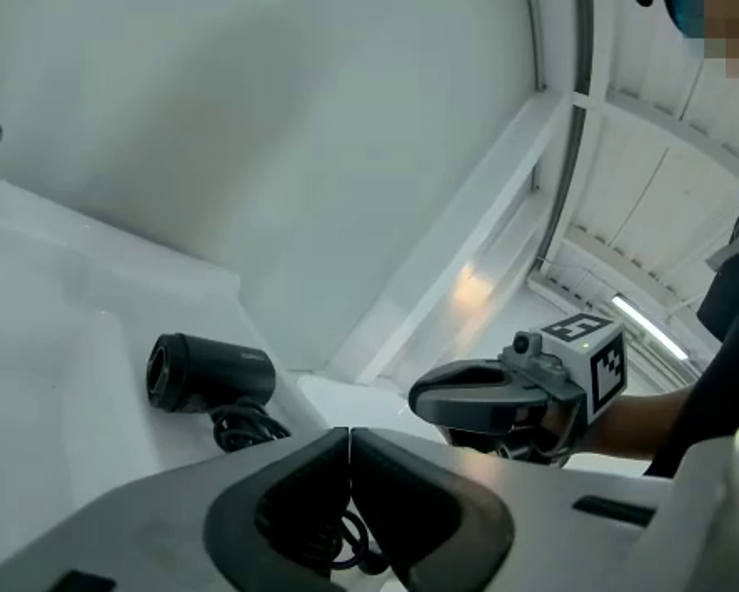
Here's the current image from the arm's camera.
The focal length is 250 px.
Work out how far pixel [344, 174] is from pixel [529, 297].
A. 392.9 centimeters
B. 778.8 centimeters
A.

What's the distance to pixel [249, 187] from the camera position?
A. 49.2 centimeters
B. 23.5 centimeters
A.

Which is nearer in depth, pixel [441, 324] or pixel [344, 174]?
A. pixel [344, 174]
B. pixel [441, 324]
A.

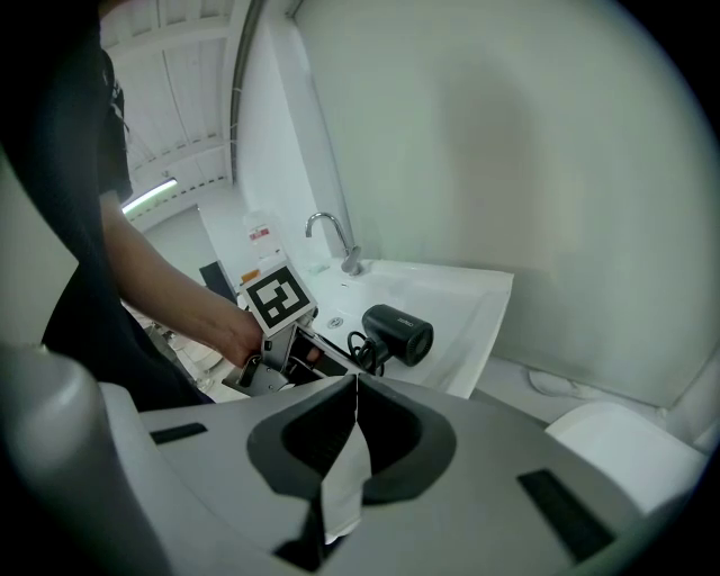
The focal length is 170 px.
Work out how far pixel [366, 250] is from pixel [442, 140].
A. 121.0 centimeters
B. 59.0 centimeters
B.

What's the distance to pixel [495, 303] from the camera position?
A. 20.8 centimeters
B. 14.4 centimeters
C. 29.9 centimeters
D. 43.1 centimeters
C.

Which is nearer in depth, pixel [442, 140] or pixel [493, 323]?
A. pixel [493, 323]
B. pixel [442, 140]
A.

